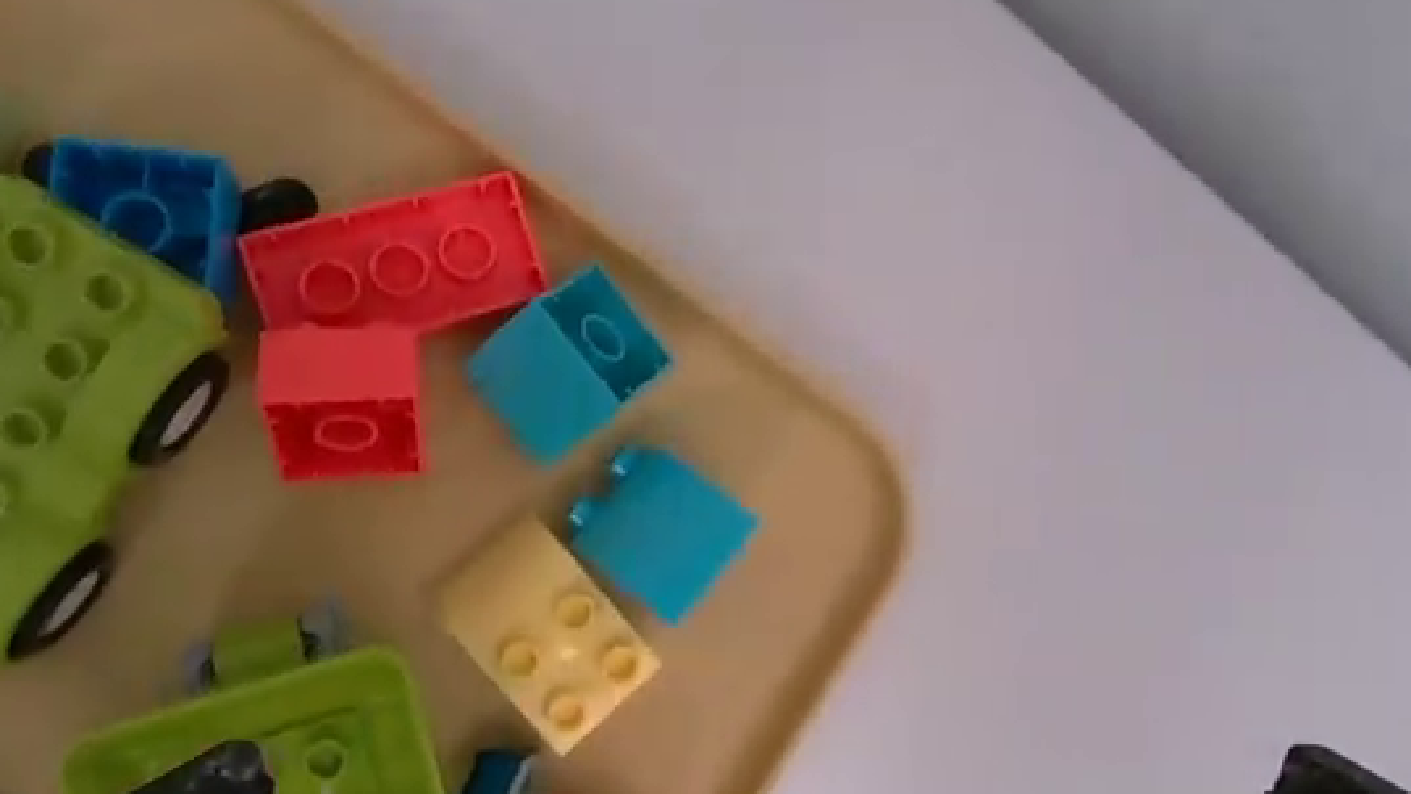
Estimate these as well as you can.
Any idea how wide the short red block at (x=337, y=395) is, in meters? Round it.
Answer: Something like 0.03 meters.
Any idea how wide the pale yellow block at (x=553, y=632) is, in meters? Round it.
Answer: Something like 0.03 meters.
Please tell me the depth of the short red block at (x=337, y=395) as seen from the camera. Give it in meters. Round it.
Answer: Estimated at 0.21 meters.
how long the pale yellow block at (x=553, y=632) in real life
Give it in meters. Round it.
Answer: I'd put the pale yellow block at (x=553, y=632) at 0.05 meters.
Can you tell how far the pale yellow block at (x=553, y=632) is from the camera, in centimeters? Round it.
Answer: 24 centimeters or so.
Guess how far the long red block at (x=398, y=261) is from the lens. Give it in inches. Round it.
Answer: The depth is 9 inches.
